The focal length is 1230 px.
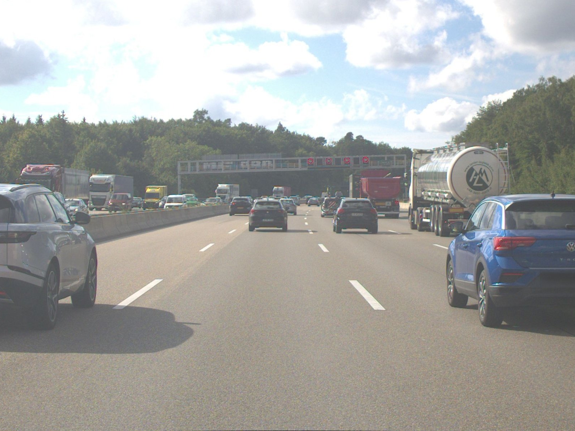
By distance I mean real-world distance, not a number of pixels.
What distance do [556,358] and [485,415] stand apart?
3679mm

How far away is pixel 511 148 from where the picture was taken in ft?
150

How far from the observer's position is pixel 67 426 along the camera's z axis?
818 centimetres

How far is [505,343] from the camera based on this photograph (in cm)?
1292

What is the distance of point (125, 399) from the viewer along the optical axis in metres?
9.22

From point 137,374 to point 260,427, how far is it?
2.63m

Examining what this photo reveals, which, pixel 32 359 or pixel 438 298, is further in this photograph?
pixel 438 298

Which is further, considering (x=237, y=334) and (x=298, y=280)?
(x=298, y=280)

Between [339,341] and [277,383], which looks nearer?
[277,383]

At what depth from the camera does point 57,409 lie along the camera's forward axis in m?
8.82

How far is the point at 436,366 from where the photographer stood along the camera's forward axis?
11.0 m

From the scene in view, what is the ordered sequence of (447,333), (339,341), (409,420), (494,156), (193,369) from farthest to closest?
1. (494,156)
2. (447,333)
3. (339,341)
4. (193,369)
5. (409,420)

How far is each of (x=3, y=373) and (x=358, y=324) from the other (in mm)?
5360

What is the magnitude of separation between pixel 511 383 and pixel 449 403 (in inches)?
46.0

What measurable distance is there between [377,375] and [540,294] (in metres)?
2.64

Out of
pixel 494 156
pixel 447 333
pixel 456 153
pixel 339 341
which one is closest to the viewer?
pixel 339 341

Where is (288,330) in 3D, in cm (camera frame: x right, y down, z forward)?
(1, 130, 1400)

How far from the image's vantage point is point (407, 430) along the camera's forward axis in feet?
26.6

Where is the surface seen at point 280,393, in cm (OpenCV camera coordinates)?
(-6, 137, 957)

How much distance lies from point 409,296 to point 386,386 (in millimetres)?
8765

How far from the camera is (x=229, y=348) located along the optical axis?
1232 cm

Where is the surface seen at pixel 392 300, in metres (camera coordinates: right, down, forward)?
(1.53, 1.24, 18.01)

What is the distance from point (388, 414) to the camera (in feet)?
28.5
